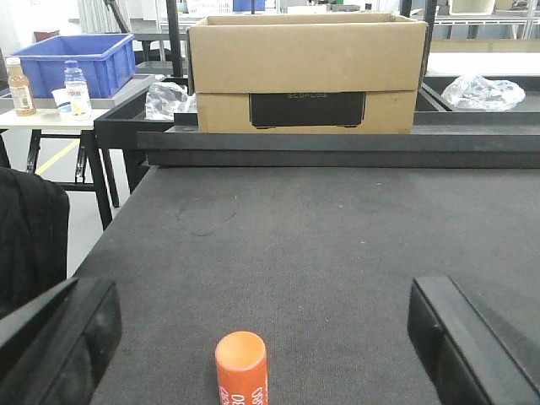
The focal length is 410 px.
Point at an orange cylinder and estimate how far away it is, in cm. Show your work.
Position in the image: (240, 352)
Endpoints: (217, 368), (267, 367)
Span in pixels = sqrt((267 - 217)**2 + (368 - 367)**2) = 50 px
Actual span ~ 4.2 cm
Depth = focal length * actual span / span in pixels = 410 * 4.2 / 50 = 34.4 cm
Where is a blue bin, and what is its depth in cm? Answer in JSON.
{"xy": [104, 55], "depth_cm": 154.6}
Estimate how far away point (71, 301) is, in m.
0.095
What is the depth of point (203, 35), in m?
0.828
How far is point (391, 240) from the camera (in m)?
0.658
